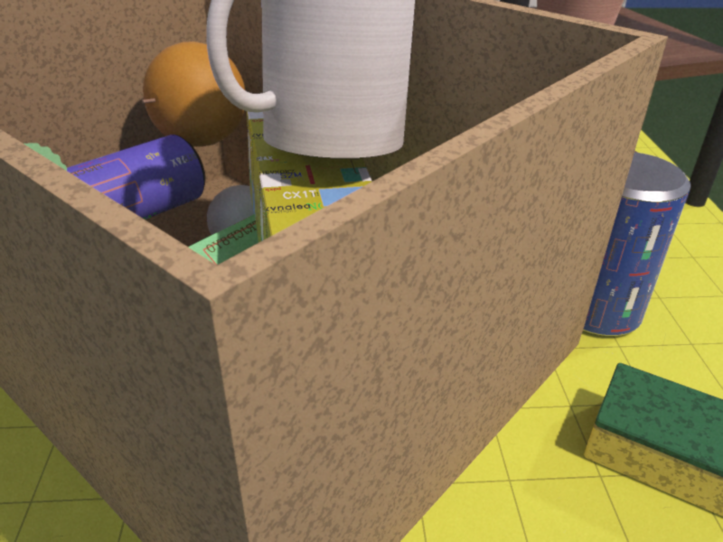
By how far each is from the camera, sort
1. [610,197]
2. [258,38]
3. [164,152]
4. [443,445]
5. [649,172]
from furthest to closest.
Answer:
[258,38]
[164,152]
[649,172]
[610,197]
[443,445]

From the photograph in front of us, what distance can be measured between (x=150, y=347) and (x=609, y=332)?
366mm

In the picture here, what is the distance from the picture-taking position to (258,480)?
0.681ft

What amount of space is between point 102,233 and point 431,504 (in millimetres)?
251

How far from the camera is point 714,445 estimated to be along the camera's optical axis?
353 mm

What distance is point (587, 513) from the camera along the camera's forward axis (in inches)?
14.09

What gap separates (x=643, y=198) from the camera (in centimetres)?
40.4

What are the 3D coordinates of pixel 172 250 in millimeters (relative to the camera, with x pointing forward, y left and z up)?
(174, 51, 5)

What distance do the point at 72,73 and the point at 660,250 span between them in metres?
0.46

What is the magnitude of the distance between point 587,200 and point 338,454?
20.0cm

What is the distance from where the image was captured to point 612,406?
37.5 cm

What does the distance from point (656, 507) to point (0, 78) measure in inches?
20.37

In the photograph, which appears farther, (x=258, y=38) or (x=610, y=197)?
(x=258, y=38)

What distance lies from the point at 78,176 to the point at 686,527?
1.415ft

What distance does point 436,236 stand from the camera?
233mm

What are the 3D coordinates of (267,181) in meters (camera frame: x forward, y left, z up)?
(0.383, 0.056, 0.054)

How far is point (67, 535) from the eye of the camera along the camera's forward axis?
0.34m

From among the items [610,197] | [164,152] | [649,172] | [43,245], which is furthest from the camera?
[164,152]

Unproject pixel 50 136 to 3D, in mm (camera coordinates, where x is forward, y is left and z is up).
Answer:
(511, 247, 107)

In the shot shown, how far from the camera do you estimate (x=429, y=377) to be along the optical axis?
282mm

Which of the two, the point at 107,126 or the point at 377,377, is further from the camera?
the point at 107,126

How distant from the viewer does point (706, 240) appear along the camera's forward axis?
0.58m
